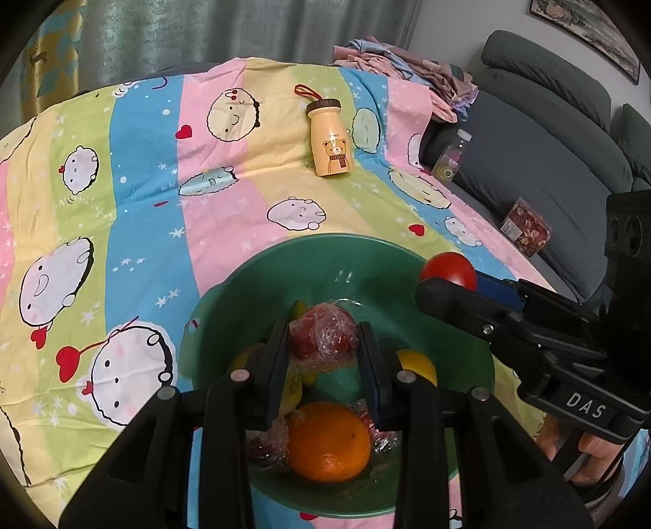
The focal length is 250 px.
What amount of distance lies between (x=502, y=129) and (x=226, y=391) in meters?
0.833

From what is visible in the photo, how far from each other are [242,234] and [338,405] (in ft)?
0.719

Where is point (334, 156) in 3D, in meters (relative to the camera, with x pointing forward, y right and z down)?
(0.395, 0.013, -0.185)

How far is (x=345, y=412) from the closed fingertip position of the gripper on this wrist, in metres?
0.069

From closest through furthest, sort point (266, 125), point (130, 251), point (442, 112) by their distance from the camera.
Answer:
point (130, 251)
point (266, 125)
point (442, 112)

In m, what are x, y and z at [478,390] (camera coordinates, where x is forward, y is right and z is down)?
(0.065, 0.052, 0.042)

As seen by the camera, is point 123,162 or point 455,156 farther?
point 455,156

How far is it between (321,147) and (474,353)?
0.377 m

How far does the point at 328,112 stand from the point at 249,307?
35.9cm

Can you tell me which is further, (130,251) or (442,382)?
(130,251)

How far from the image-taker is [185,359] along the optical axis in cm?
12.6

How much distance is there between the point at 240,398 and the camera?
2.73 inches

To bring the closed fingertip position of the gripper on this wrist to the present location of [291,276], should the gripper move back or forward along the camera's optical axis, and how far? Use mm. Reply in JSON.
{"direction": "forward", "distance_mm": 81}

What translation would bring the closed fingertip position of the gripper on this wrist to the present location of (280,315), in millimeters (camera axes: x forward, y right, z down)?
(91, -42, 10)

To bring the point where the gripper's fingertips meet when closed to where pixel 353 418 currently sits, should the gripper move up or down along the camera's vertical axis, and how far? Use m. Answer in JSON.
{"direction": "down", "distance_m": 0.069}

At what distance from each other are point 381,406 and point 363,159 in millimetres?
537

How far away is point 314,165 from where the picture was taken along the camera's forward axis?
0.457 metres

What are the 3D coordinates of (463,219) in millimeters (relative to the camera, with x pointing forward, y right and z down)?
(469, 291, -98)

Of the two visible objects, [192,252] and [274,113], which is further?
[274,113]

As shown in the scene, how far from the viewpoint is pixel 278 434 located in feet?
0.376

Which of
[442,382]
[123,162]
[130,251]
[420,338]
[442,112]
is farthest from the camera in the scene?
[442,112]

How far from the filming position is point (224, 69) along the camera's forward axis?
0.942 ft

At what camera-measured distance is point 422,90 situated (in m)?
0.479

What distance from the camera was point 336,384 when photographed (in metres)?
0.198

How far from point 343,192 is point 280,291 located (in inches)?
9.86

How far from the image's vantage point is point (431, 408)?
0.200ft

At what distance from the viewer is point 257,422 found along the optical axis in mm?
65
